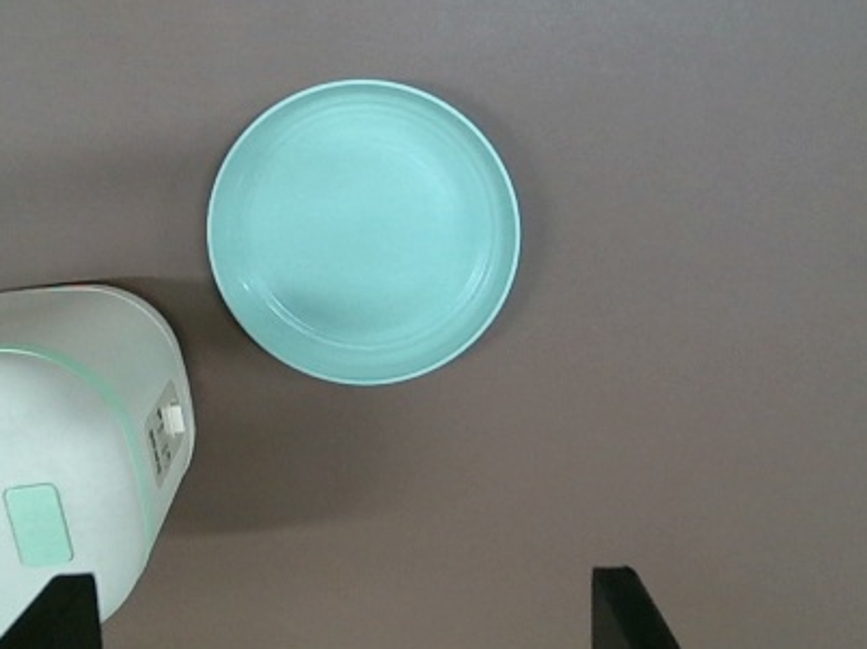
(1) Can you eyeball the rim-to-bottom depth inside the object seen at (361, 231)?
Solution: 1.8 centimetres
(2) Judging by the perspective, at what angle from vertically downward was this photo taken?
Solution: 19 deg
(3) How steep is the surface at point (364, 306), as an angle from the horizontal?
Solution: 1 deg
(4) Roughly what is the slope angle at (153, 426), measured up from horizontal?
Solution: 87 deg
